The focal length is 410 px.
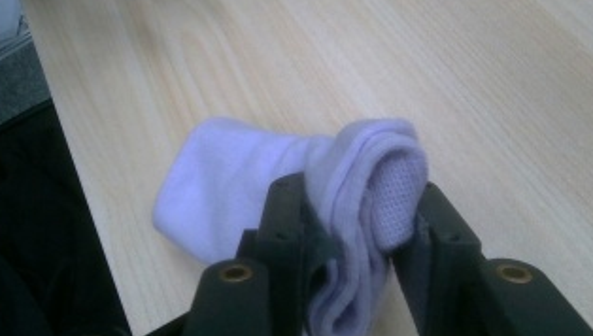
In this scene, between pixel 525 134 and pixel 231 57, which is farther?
pixel 231 57

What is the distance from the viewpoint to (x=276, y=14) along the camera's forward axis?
0.589 feet

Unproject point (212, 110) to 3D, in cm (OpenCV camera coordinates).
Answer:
(-3.4, -2.3, 17.0)

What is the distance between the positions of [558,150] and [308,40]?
0.102 m

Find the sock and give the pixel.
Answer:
(223, 180)

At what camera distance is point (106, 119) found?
0.179 m

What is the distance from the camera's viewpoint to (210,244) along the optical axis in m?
0.109

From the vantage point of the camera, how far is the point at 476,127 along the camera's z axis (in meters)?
0.144

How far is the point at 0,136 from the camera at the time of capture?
34.6cm

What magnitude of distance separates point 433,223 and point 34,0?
230 mm

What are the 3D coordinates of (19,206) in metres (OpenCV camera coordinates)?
(-0.196, 0.028, 0.295)

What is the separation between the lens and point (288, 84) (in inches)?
6.55

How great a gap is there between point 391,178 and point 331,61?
9.2 centimetres

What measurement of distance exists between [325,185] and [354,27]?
0.346ft

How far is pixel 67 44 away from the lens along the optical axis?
0.199m

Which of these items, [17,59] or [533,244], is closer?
[533,244]

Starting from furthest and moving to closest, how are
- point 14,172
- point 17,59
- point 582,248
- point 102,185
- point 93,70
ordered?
point 17,59 > point 14,172 > point 93,70 > point 102,185 > point 582,248

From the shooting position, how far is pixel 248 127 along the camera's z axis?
123 millimetres
